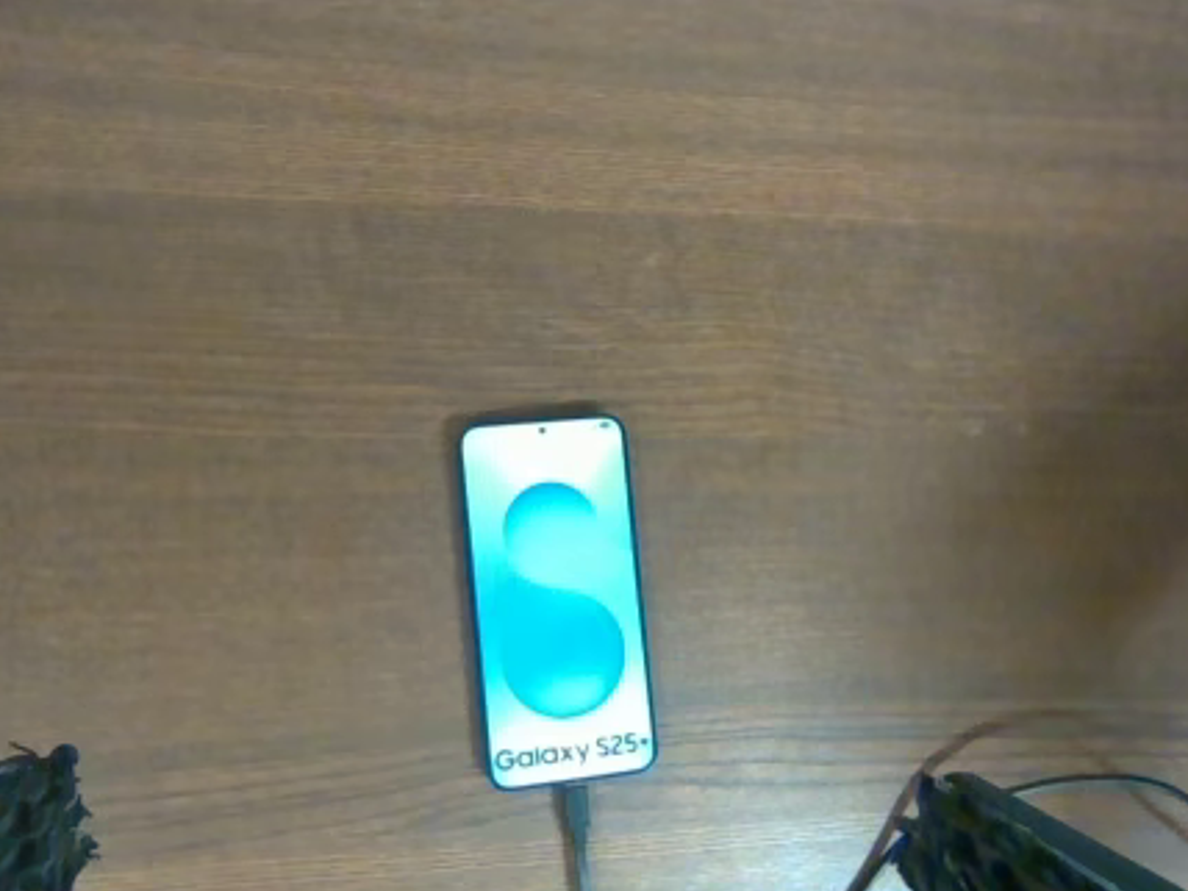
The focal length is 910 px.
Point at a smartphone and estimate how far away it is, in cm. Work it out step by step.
Position in the image: (542, 467)
Edges: (538, 420), (574, 779)
Size in pixels = √((574 − 538)² + (779 − 420)²) = 361 px
Actual size ≈ 15.7 cm
Depth = focal length × actual size / size in pixels = 910 × 15.7 / 361 = 39.6 cm
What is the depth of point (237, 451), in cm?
38.2
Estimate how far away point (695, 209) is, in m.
0.429
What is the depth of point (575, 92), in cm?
42.2
